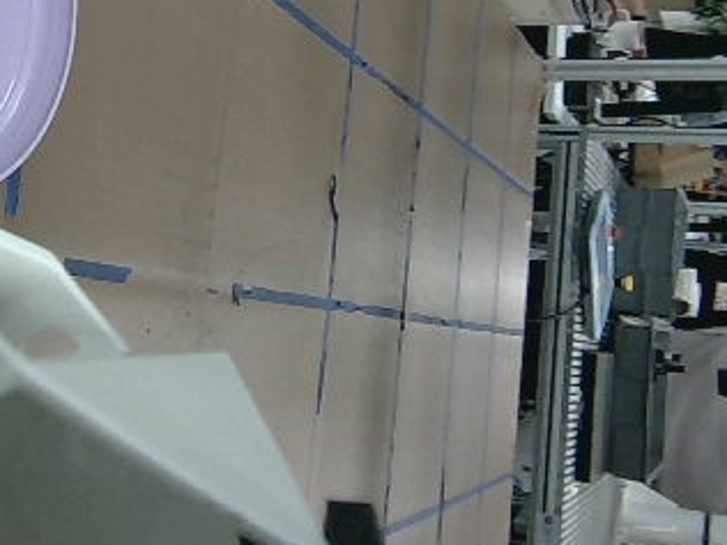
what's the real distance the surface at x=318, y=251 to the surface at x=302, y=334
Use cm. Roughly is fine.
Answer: roughly 7 cm
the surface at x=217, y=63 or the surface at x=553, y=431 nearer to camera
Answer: the surface at x=217, y=63
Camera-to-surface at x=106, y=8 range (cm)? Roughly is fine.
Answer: roughly 60 cm
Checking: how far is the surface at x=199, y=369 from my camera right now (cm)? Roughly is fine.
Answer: roughly 16 cm
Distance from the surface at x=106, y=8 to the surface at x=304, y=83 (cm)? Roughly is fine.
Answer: roughly 29 cm
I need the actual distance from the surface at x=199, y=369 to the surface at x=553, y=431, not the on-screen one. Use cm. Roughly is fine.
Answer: roughly 194 cm
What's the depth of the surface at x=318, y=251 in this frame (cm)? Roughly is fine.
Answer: roughly 93 cm
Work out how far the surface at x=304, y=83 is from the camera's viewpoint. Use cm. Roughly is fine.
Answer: roughly 87 cm
